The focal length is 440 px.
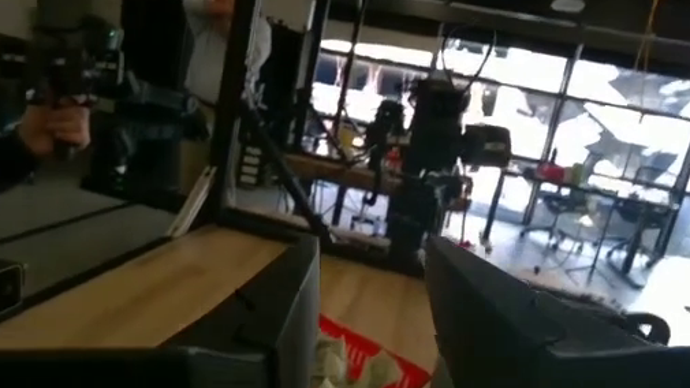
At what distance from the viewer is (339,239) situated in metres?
0.789

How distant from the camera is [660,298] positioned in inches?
134.35

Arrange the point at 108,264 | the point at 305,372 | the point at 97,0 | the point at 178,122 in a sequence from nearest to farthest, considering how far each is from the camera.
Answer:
the point at 305,372
the point at 108,264
the point at 178,122
the point at 97,0

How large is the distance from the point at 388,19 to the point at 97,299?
418.9 centimetres

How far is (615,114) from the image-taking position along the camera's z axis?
13.193 feet

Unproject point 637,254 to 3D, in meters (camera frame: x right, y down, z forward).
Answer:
(2.607, 0.541, 3.985)

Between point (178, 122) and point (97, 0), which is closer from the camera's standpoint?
point (178, 122)

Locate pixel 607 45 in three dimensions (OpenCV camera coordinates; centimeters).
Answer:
(235.1, -133.0, 396.5)

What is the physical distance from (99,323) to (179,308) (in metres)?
0.085

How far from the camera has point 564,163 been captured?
413.0 cm

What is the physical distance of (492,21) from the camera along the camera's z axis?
4.111 m

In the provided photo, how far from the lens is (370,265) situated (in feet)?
2.511

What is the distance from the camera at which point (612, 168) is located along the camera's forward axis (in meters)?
4.038

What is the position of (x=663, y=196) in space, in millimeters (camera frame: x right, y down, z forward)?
(2805, 17, 3926)

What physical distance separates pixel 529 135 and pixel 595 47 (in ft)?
3.136

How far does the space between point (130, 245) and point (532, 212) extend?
4.064 meters

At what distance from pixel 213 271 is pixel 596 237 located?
166.13 inches

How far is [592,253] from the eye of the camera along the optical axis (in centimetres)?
403.7

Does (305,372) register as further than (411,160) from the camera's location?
No

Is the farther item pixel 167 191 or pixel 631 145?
pixel 631 145

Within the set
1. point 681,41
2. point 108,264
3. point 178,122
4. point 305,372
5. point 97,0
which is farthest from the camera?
point 681,41

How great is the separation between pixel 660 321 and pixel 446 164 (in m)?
0.429

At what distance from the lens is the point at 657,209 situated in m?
3.932
